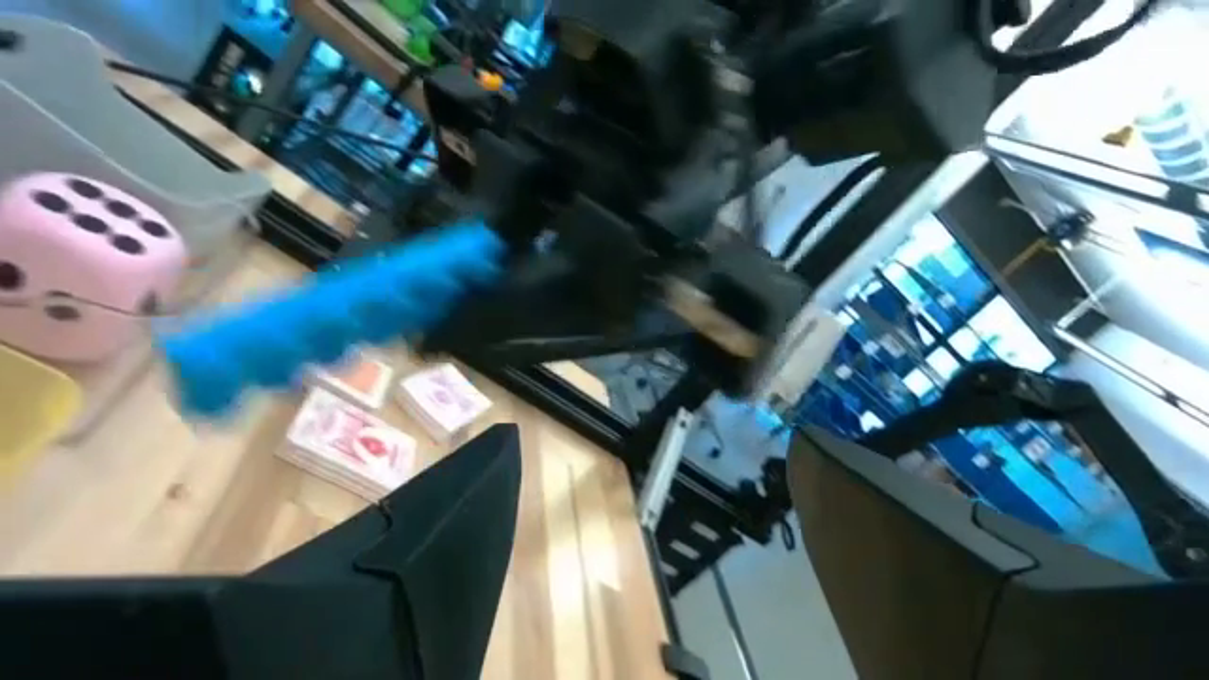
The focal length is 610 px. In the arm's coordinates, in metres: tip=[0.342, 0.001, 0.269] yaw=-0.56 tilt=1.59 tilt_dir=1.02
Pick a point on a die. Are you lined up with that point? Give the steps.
Die: at (95, 255)
Spot straight below the gripper: below the picture
Gap right in the picture ≈ -0.221 m
Gap up in the picture ≈ 0.228 m
Picture right, in the arm's axes = (cos(yaw), sin(yaw)) = (cos(-0.56), sin(-0.56)) = (0.847, -0.531)
Picture up, in the arm's axes = (-sin(yaw), cos(yaw)) = (0.531, 0.847)
Move = gap right × picture right + gap up × picture up = -0.221 × (0.847, -0.531) + 0.228 × (0.531, 0.847) = (-0.066, 0.310) m
New position = tip + move = (0.342, 0.001) + (-0.066, 0.310) = (0.276, 0.311) m
Length of the move = √((-0.066)² + 0.310²) = 0.317 m
Lined up (within 0.02 m)? 0.317 ≥ 0.02, so no
